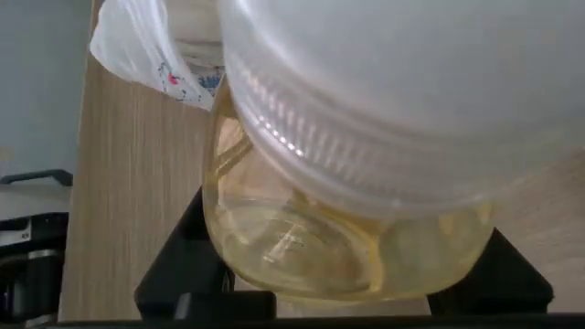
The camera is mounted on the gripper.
Looking through the camera, point <141, 76> is about 34.9 centimetres away.
The depth gap between point <196, 93> and the farther point <36, 290> is 37.0 centimetres.
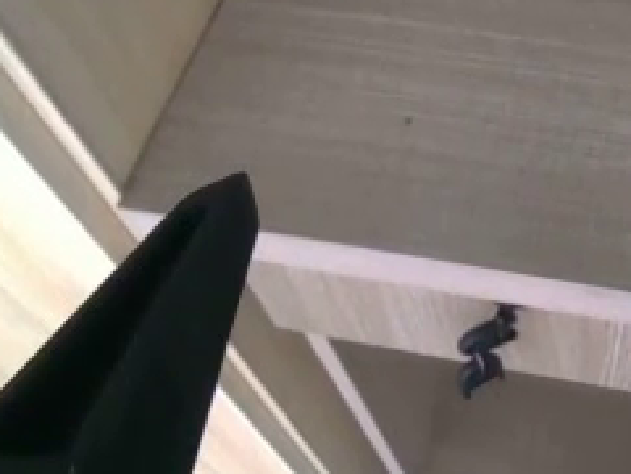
Looking through the camera, point <109, 346> is about 10.0 centimetres away.
The depth gap between point <487, 211> and the farther point <203, 19> is 8.8 centimetres.
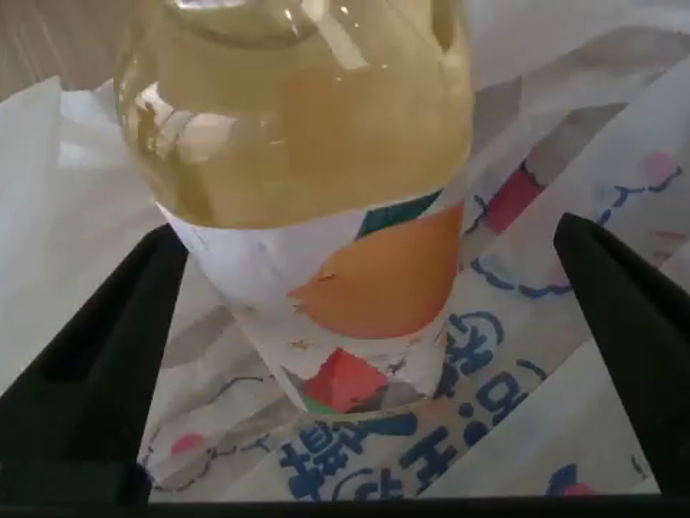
Looking through the camera, point <512, 278> is about 20.0 centimetres away.
The depth gap between point <590, 282> and the farther point <502, 242> is 10.2 centimetres.
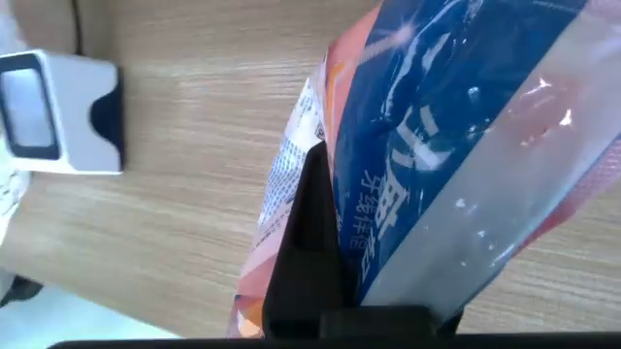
Looking through the camera, point <74, 136> is about 27.8 centimetres away.
The depth gap between point <299, 34> and the farther point <125, 291> is 10.0 centimetres.
